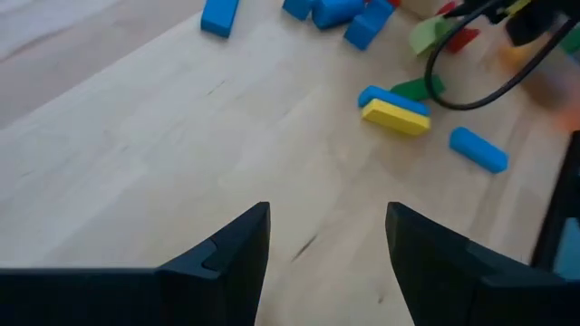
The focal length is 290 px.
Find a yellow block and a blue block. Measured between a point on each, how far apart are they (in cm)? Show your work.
Yellow block: pixel (381, 112), depth ≈ 31.1 cm
Blue block: pixel (469, 145), depth ≈ 35.0 cm
Offset in the image plane ≈ 12.2 cm
Depth offset = 35.0 − 31.1 = 3.9 cm
Total distance = √(offset in the image plane² + depth offset²) = √(12.2² + 3.9²) = 12.8 cm
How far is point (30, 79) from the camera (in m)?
0.234
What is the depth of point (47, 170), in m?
0.220
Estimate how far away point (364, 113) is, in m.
0.322
